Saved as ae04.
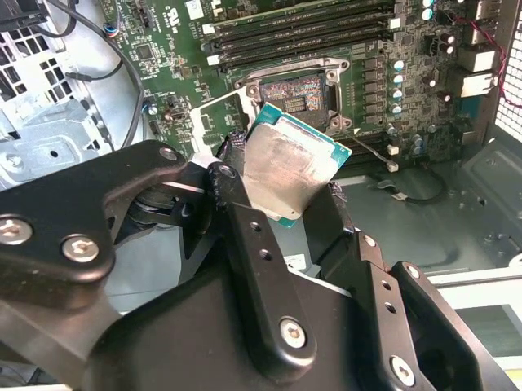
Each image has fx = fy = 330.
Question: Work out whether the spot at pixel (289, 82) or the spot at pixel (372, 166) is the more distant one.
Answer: The spot at pixel (372, 166) is deeper.

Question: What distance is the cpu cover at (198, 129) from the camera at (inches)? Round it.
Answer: About 11 inches from the camera.

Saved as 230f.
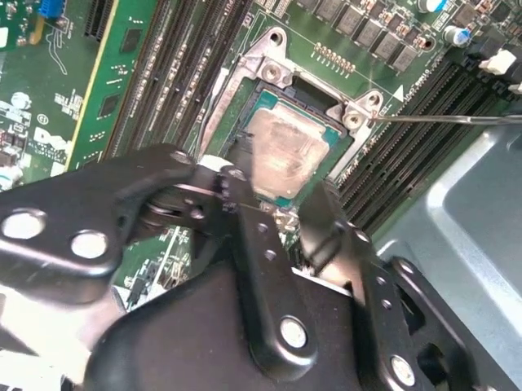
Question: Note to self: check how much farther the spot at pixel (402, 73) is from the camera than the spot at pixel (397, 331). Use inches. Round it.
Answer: Something like 3 inches.

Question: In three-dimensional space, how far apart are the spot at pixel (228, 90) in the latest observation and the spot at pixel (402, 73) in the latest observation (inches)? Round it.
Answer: About 3 inches apart.

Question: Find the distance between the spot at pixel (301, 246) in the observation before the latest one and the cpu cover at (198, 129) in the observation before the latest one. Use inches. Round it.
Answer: Best guess: 5 inches.

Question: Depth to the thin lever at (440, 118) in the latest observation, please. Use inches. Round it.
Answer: Close to 5 inches.

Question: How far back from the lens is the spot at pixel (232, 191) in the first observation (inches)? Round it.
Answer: 4 inches from the camera.

